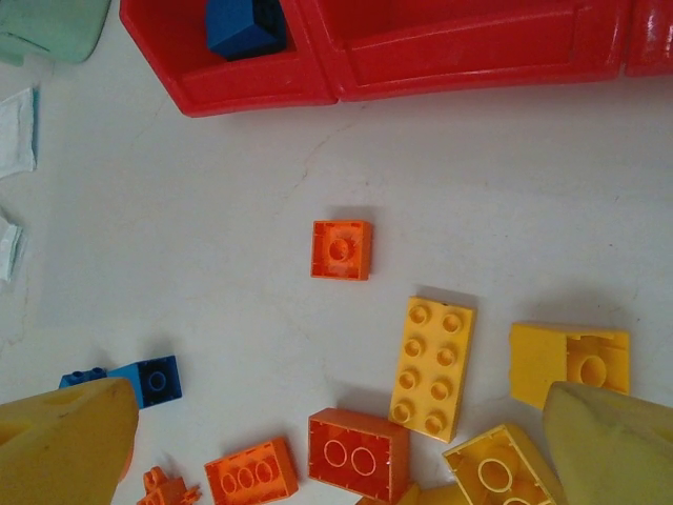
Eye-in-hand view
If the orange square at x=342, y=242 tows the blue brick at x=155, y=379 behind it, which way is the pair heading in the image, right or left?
right

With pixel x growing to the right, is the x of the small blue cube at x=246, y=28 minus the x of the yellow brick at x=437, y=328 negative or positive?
negative

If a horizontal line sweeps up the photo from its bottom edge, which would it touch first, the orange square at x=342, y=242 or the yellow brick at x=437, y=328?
the yellow brick

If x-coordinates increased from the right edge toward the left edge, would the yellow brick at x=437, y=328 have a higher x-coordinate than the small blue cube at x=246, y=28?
no

